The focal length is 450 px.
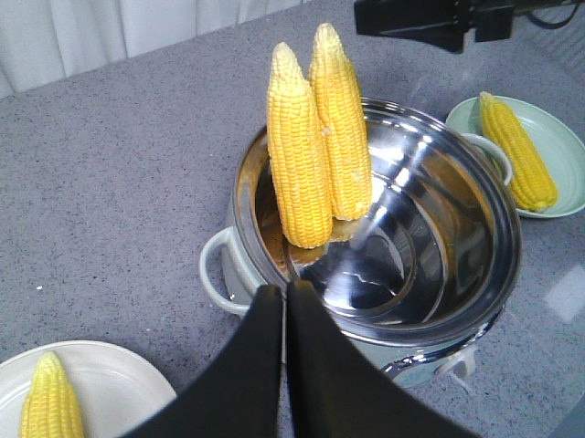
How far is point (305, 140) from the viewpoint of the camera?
1.192 feet

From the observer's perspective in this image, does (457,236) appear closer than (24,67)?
Yes

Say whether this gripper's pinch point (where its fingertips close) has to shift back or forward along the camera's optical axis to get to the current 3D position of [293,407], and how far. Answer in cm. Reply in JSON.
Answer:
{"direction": "back", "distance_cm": 3.4}

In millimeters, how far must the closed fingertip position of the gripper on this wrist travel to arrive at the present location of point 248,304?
233

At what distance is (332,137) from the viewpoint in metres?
0.390

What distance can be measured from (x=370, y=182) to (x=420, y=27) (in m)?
0.152

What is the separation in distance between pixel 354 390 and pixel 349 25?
2.426 feet

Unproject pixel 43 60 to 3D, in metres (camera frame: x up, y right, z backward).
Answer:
(0.163, -0.291, -0.550)

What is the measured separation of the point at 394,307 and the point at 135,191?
11.66 inches

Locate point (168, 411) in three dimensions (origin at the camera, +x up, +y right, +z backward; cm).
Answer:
(-2.9, -1.6, -6.1)

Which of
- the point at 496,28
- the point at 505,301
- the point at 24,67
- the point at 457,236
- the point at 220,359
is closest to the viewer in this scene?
the point at 220,359

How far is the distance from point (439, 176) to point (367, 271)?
0.117 meters

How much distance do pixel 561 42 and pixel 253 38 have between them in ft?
1.761

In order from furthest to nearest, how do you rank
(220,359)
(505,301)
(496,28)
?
(505,301), (496,28), (220,359)

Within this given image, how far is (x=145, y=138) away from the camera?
538 millimetres

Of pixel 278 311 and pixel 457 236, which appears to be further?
pixel 457 236

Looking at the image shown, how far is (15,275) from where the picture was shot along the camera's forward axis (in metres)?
0.424

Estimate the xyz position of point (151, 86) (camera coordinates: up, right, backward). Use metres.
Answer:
(0.142, -0.173, -0.587)

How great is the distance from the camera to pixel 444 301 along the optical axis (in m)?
0.397

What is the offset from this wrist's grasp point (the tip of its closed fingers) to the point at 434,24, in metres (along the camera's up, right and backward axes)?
(0.146, 0.100, -0.187)

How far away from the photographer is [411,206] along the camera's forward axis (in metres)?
0.467

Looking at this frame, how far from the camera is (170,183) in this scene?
0.506 meters

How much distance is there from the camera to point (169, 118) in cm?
56.2

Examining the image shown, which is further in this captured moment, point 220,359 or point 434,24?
point 434,24

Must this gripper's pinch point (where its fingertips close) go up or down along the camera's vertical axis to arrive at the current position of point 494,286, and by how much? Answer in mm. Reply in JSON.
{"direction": "down", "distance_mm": 39}

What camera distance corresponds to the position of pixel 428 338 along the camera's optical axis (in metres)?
0.317

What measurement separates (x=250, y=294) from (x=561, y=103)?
0.610 metres
